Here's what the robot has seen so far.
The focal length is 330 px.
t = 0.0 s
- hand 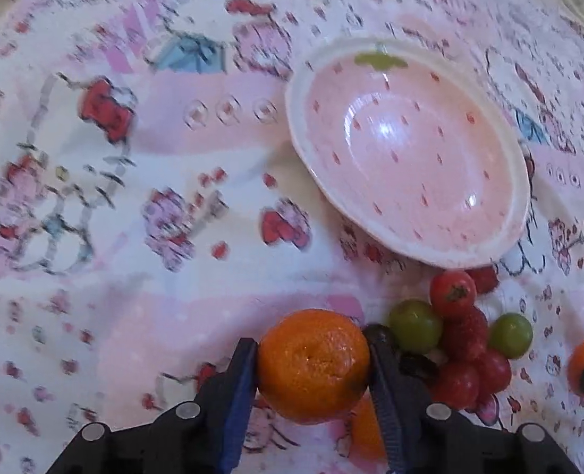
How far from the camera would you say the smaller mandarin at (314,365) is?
9.6 cm
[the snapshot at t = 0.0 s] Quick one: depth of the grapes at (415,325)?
16.6 cm
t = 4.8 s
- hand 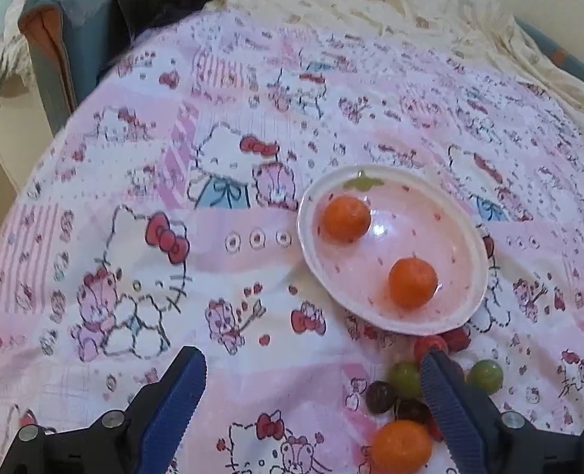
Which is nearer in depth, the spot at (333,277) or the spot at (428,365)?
the spot at (428,365)
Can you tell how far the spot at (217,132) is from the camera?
35.9 cm
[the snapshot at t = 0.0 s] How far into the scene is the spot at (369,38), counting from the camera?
22.8 cm
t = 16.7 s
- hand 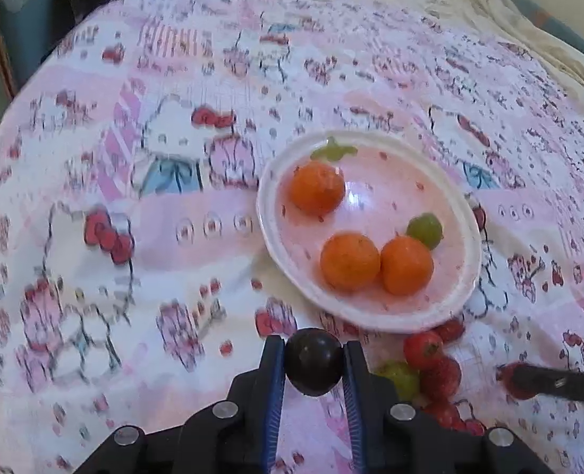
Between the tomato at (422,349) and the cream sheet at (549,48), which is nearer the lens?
the tomato
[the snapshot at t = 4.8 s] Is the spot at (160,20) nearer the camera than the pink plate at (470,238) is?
no
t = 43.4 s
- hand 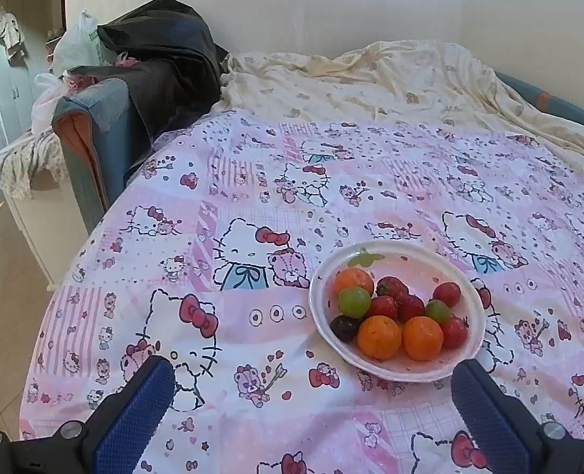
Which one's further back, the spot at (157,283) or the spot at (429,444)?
the spot at (157,283)
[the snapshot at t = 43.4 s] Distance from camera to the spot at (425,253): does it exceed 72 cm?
no
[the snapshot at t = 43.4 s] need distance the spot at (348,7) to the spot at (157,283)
157.4 cm
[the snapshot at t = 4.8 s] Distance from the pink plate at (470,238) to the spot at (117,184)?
35.9 cm
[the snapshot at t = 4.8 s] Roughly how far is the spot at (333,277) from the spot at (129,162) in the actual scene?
22.4 cm
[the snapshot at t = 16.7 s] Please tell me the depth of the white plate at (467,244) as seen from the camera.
26.4 cm
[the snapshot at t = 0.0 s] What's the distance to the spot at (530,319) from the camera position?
19.6 cm
